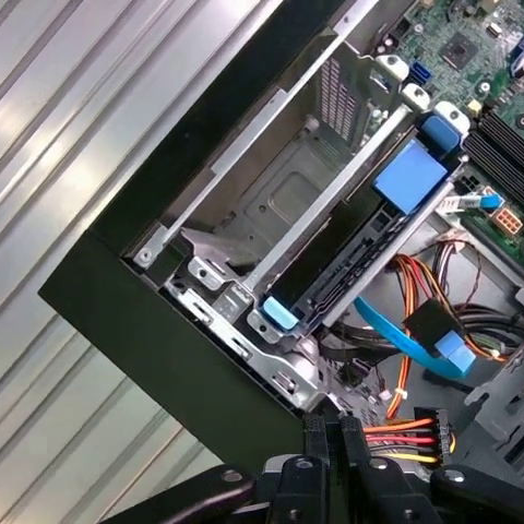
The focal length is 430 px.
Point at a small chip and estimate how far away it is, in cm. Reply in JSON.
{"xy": [460, 49], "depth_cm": 31.9}
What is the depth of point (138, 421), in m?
0.359
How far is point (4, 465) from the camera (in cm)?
36.3
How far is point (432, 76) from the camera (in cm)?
32.2
